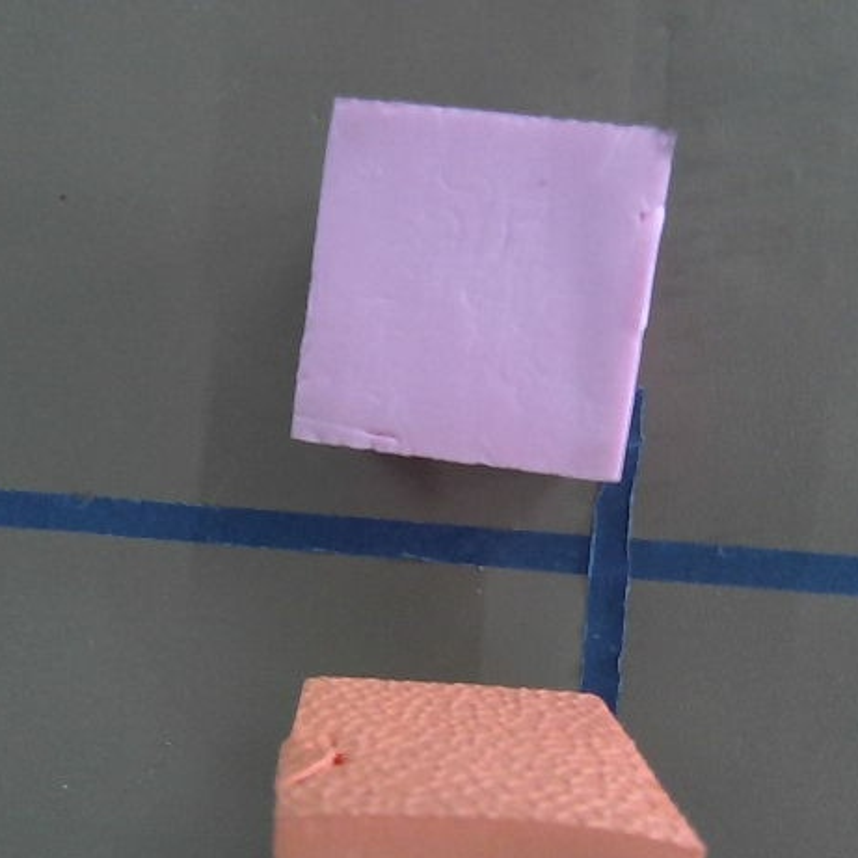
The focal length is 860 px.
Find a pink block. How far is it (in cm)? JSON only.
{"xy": [477, 287], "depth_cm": 14.2}
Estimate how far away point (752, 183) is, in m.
0.193
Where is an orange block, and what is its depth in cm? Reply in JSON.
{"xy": [477, 780], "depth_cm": 11.7}
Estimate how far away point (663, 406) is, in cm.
19.6
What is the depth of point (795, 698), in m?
0.195
